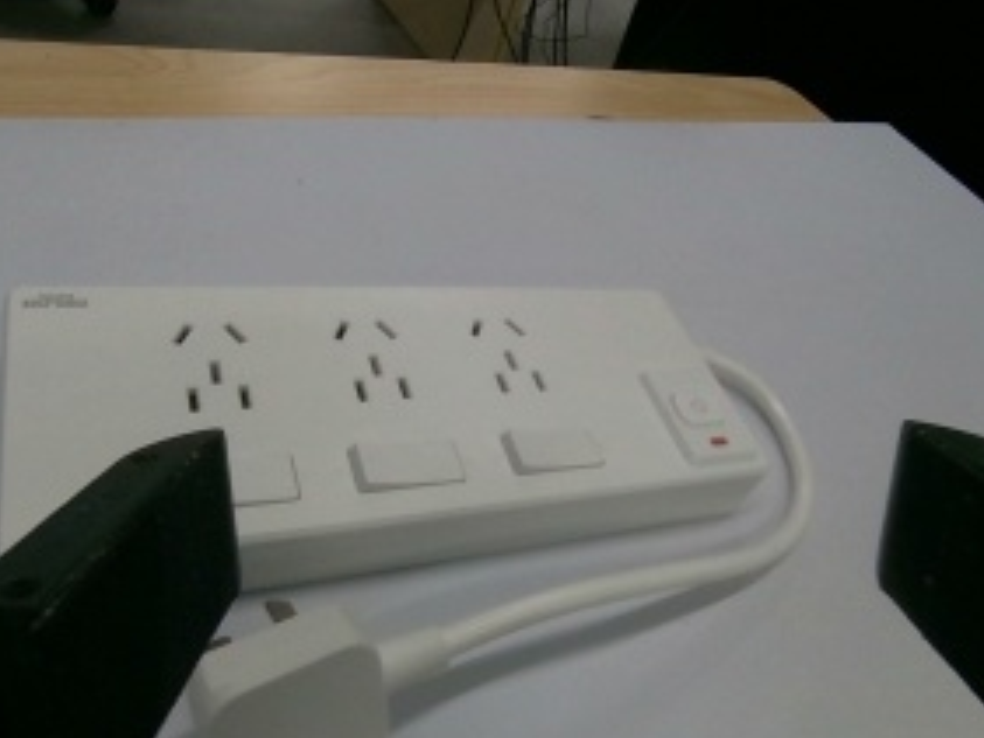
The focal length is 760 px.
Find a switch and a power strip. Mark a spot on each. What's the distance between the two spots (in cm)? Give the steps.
Switch: at (390, 463), depth ≈ 19.6 cm
Power strip: at (456, 424), depth ≈ 21.3 cm
Gap in the image plane ≈ 1.9 cm
Depth gap = 21.3 - 19.6 = 1.7 cm
Distance = √(gap in the image plane² + depth gap²) = √(1.9² + 1.7²) = 2.5 cm
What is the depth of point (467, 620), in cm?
17.6
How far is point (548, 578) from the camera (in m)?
0.22
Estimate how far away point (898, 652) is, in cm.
24.1
